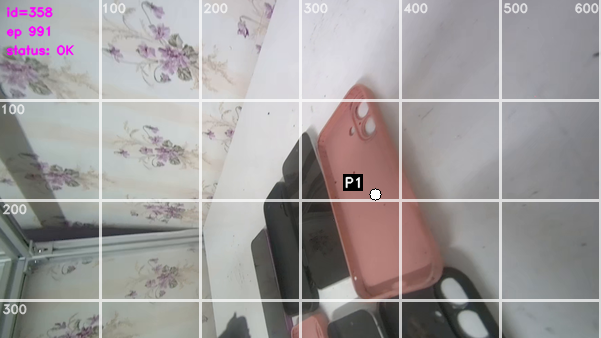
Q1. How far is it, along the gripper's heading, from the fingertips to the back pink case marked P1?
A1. 10 centimeters from the fingertips.

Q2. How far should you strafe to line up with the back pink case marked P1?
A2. My estimate is 4 centimeters right.

